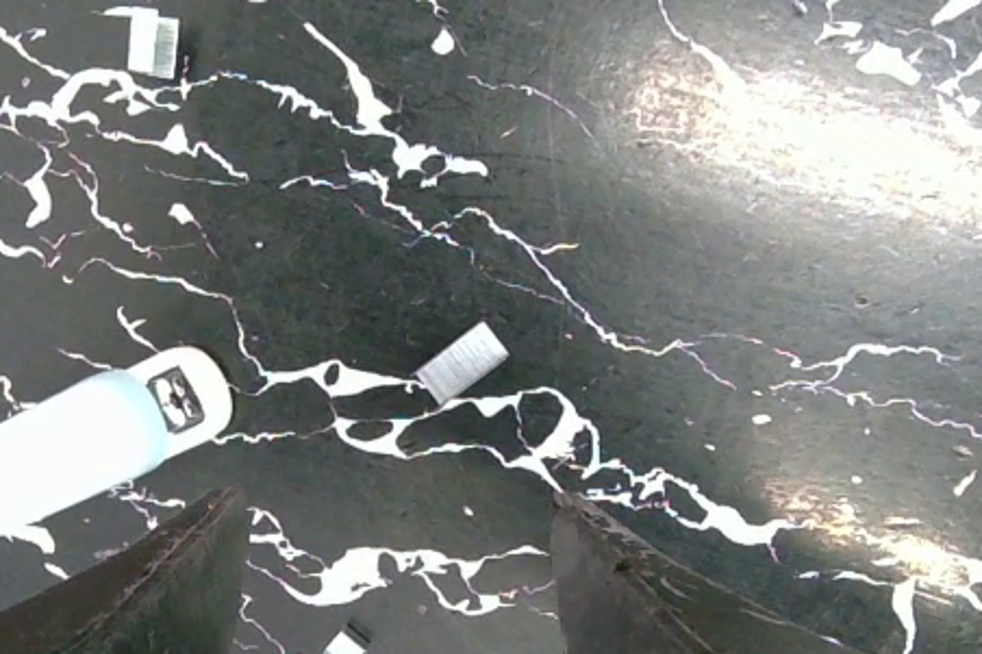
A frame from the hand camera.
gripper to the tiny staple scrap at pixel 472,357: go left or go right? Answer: right
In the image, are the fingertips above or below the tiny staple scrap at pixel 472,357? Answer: below
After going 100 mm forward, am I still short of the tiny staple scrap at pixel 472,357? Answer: no
